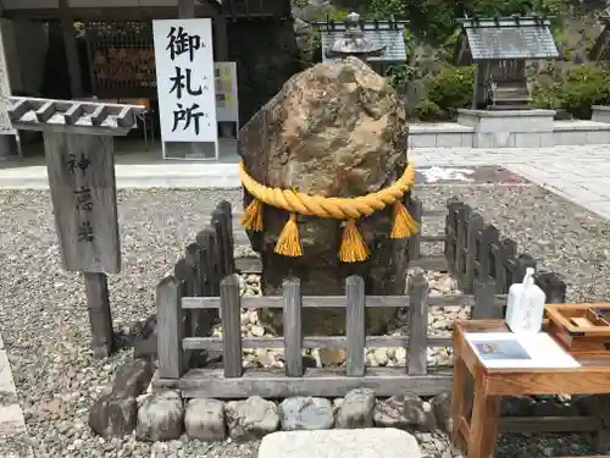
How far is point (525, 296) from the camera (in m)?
2.656
